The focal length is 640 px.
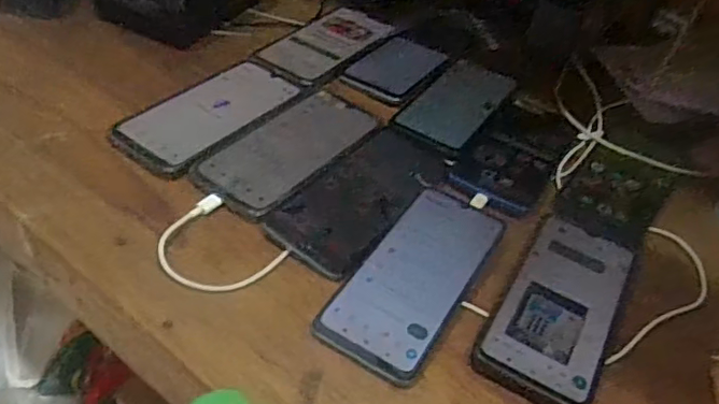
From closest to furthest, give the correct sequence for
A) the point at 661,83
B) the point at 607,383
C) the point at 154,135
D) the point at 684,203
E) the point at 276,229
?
the point at 607,383
the point at 276,229
the point at 154,135
the point at 684,203
the point at 661,83

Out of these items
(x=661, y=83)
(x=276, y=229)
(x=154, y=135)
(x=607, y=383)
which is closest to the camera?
(x=607, y=383)

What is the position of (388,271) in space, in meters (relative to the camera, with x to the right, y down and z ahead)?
(0.020, 0.049, 0.453)

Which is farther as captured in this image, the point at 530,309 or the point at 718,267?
the point at 718,267

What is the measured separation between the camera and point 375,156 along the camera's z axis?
1.792ft

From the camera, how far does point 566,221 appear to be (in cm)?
52.1

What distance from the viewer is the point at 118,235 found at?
46.1cm

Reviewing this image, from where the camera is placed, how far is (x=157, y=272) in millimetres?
442

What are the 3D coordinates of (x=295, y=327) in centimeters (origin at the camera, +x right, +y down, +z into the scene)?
(-4.2, 8.2, 42.1)

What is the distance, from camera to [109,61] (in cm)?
61.9

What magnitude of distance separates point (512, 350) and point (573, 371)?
1.60 inches

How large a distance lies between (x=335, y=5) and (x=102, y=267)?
46.8cm

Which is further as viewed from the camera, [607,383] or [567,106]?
[567,106]

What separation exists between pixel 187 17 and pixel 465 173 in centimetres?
32.8

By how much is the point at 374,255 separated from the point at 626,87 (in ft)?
1.38

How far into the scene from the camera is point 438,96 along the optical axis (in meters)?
0.64

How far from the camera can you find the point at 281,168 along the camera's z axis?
521 mm

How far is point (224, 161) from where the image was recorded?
52.3 cm

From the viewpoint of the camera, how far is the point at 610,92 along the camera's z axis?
0.73 m

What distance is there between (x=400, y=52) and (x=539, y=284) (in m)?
0.34

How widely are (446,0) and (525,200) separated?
34.3 cm

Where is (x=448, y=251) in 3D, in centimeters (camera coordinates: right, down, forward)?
(6.5, 3.6, 46.8)

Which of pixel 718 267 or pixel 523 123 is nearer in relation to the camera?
pixel 718 267
